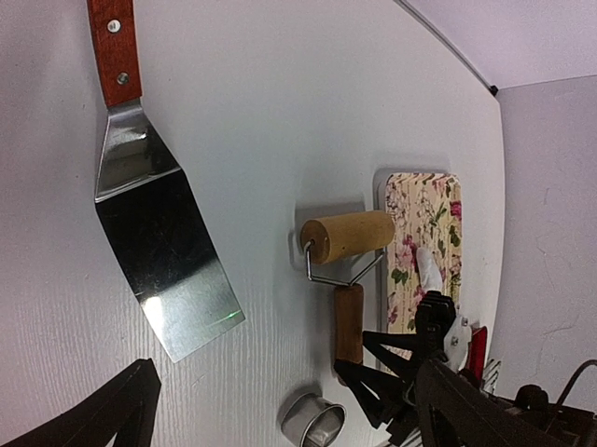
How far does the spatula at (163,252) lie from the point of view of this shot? 21.8 centimetres
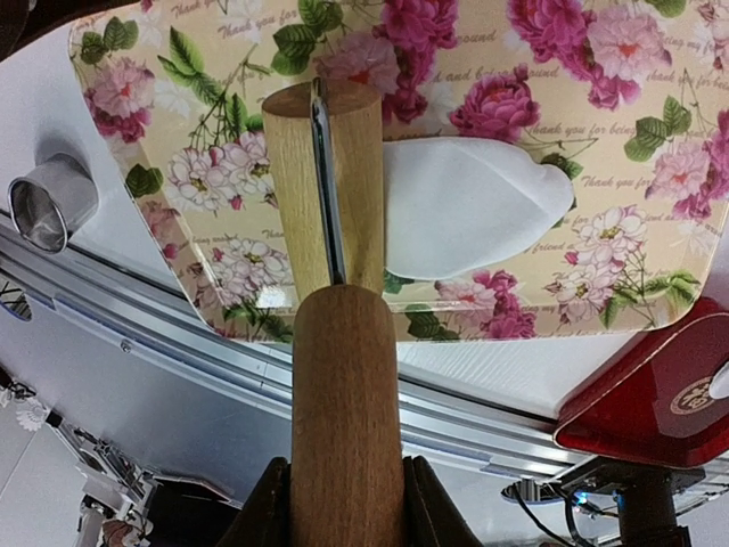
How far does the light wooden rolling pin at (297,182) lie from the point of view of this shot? 12.9 centimetres
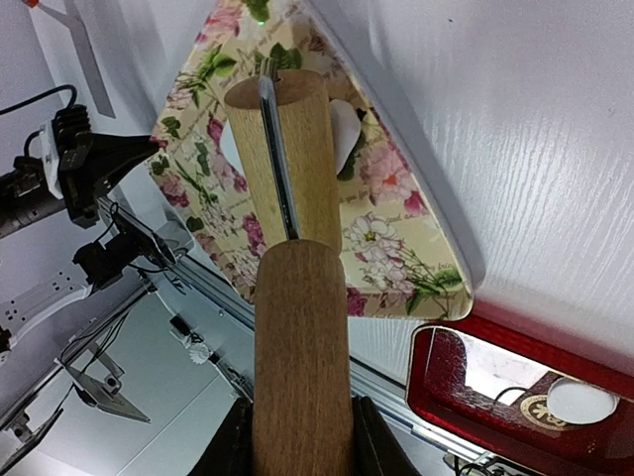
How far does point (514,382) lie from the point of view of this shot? 19.4 centimetres
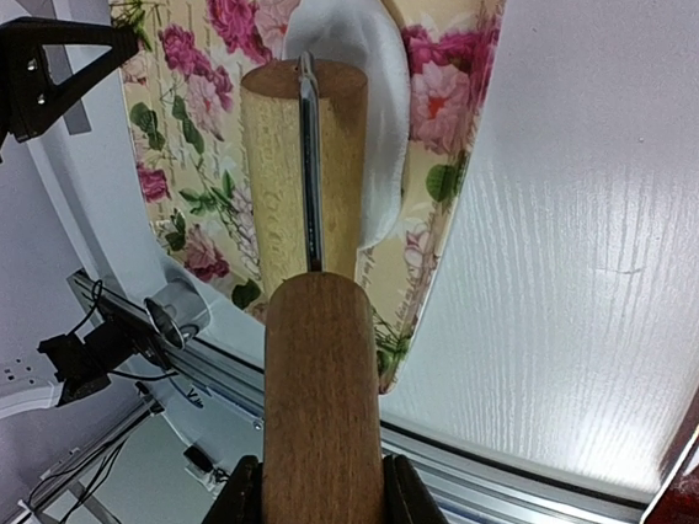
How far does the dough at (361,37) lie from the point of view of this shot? 12.7 centimetres
